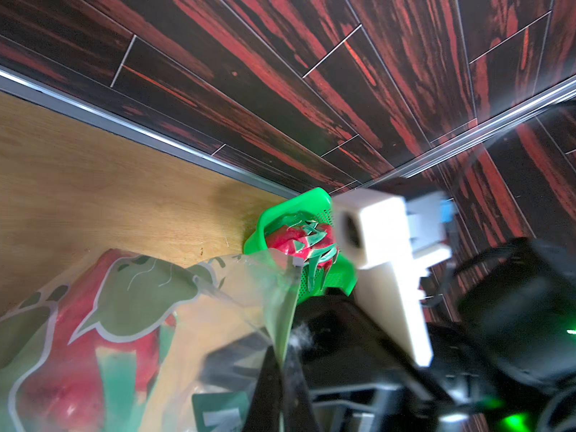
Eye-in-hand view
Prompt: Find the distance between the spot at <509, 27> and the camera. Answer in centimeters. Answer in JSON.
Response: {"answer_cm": 42.9}

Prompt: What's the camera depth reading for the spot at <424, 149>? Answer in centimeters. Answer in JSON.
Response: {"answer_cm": 73.9}

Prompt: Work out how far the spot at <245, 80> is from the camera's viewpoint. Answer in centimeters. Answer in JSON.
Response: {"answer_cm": 40.0}

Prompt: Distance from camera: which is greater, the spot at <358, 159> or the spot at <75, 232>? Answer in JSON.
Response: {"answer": "spot at <358, 159>"}

